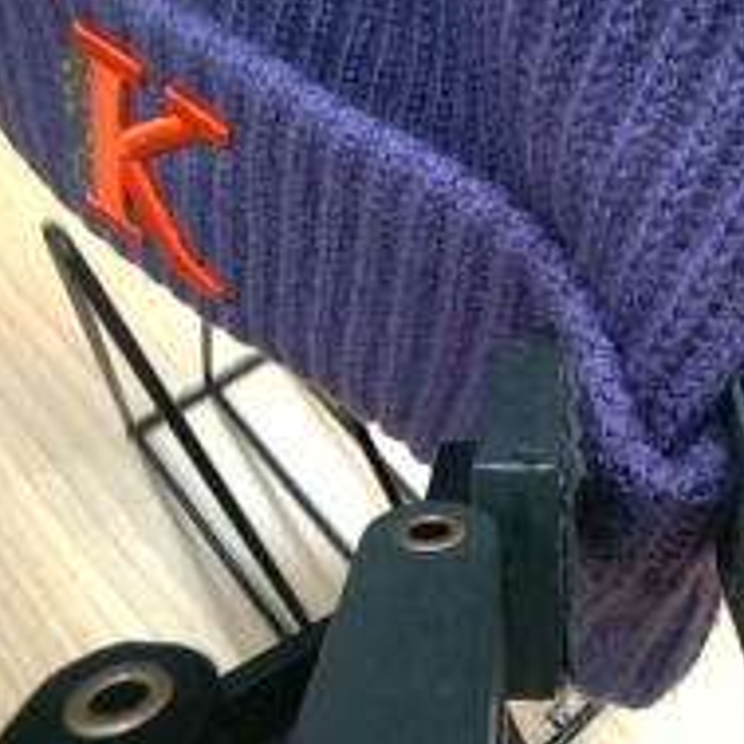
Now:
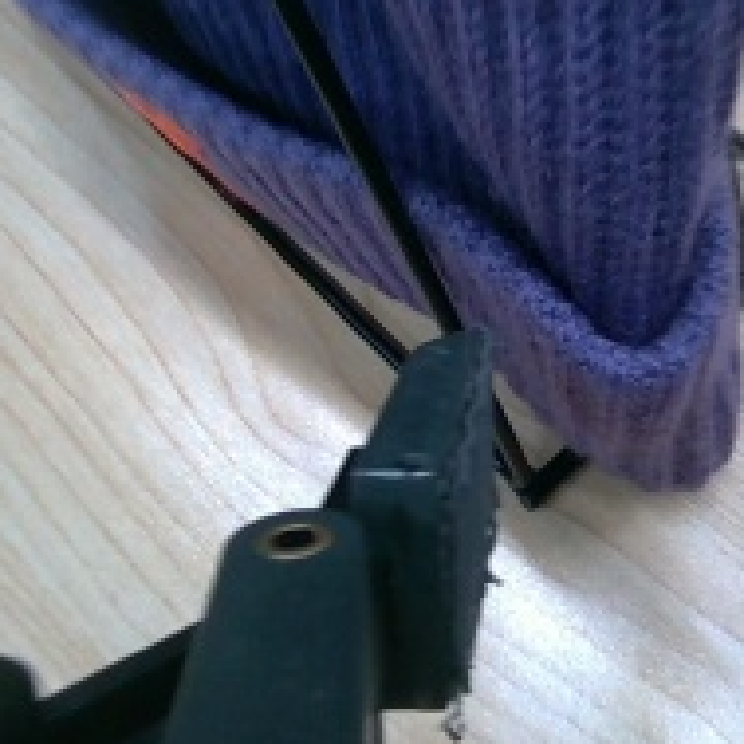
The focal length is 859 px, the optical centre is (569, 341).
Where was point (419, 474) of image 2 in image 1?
on the gripper
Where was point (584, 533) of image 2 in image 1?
out of view
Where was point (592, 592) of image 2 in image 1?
out of view
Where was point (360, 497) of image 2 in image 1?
on the gripper
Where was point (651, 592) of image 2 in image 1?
out of view
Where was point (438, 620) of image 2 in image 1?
on the gripper
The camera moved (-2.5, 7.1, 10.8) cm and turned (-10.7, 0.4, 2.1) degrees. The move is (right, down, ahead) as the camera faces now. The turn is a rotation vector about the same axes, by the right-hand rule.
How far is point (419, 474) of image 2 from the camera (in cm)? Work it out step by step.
Same point in image 1: it moves with the camera, so can't triangulate
Depth: about 6.6 cm
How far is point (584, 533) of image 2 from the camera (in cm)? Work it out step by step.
Same point in image 1: out of view, so can't triangulate
Depth: about 15.7 cm
